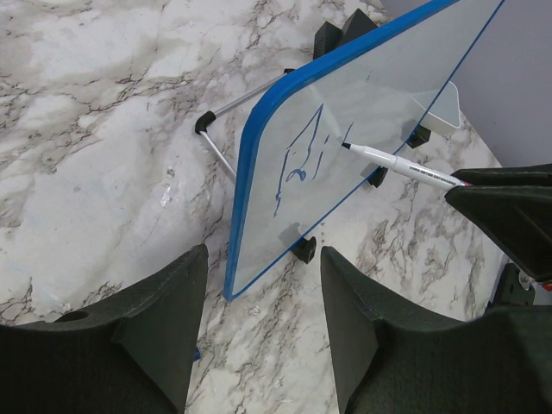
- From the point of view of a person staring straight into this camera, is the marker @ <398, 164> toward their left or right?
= left
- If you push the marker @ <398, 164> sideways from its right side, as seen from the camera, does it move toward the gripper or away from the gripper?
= toward the gripper
